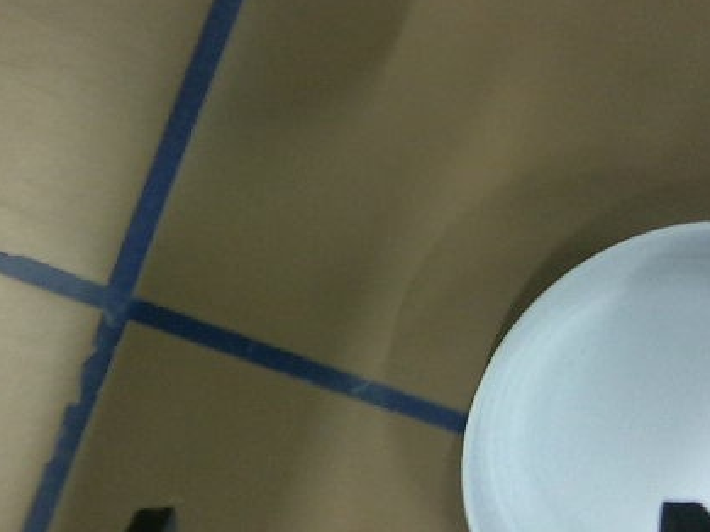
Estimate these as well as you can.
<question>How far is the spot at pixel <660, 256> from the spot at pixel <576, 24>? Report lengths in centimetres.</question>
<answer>10.2 centimetres</answer>
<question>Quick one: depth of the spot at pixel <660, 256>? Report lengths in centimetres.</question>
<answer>32.7 centimetres</answer>
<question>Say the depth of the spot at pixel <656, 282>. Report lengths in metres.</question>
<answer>0.340 metres</answer>
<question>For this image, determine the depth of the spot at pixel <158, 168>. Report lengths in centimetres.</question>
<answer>31.0 centimetres</answer>
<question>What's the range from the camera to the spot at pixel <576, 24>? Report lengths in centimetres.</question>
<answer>31.5 centimetres</answer>
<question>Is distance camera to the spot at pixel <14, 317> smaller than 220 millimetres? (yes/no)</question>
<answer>no</answer>
